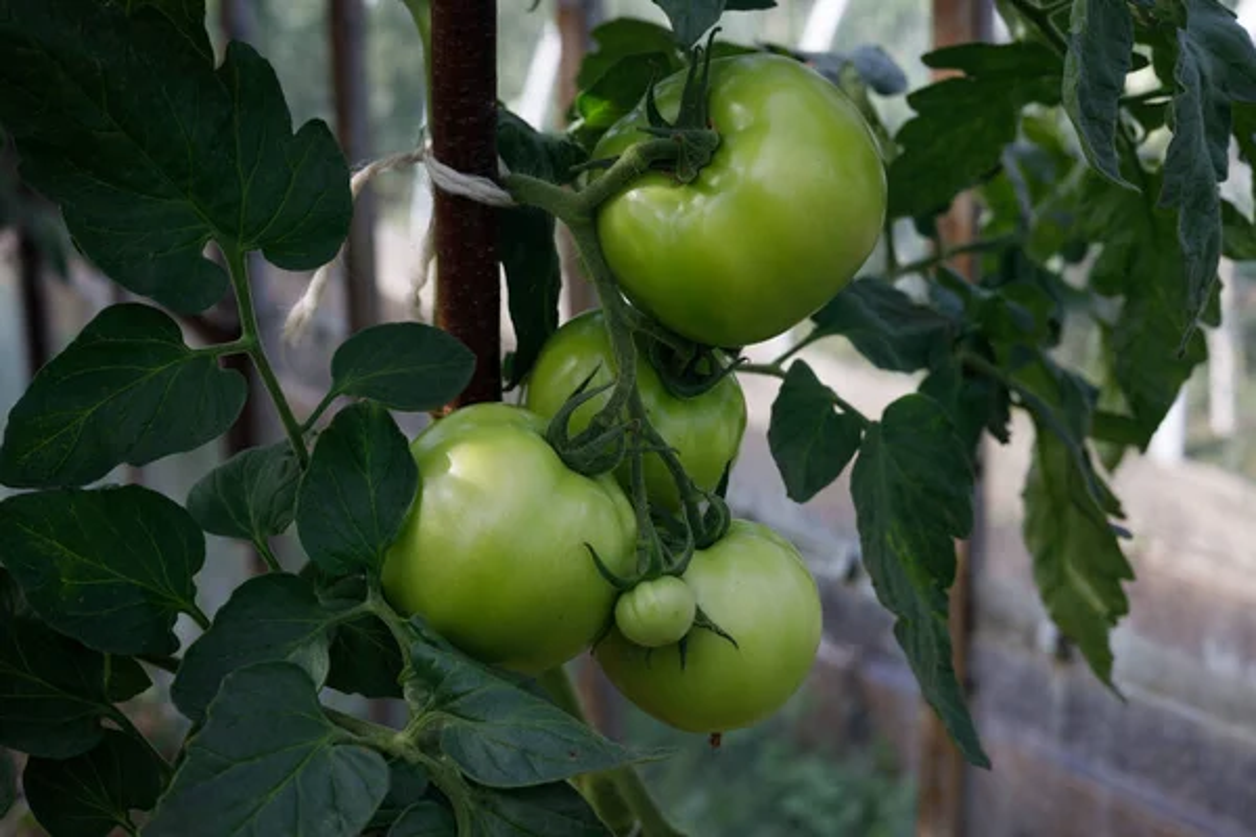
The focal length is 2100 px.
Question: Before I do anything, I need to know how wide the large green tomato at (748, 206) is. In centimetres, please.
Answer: A grasp on the large green tomato at (748, 206) requires a jaw opening of about 7.9 cm.

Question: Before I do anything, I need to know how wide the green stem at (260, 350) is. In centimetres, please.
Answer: A grasp on the green stem at (260, 350) requires a jaw opening of about 0.4 cm.

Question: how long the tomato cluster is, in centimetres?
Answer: The longest measurement of the tomato cluster is around 17.7 cm.

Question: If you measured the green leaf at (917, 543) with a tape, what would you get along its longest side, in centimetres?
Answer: Based on the photo, the length of the green leaf at (917, 543) is estimated at 11.6 cm.

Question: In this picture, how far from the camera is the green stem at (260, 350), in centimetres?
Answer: The distance from the camera to the green stem at (260, 350) comes out to 57.8 cm.

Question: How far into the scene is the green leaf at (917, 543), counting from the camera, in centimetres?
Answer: From the look of it, the green leaf at (917, 543) is 66.6 cm from the camera.

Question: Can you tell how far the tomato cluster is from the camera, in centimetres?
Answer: Relative to the camera, the tomato cluster sits at a depth of 56.9 cm.

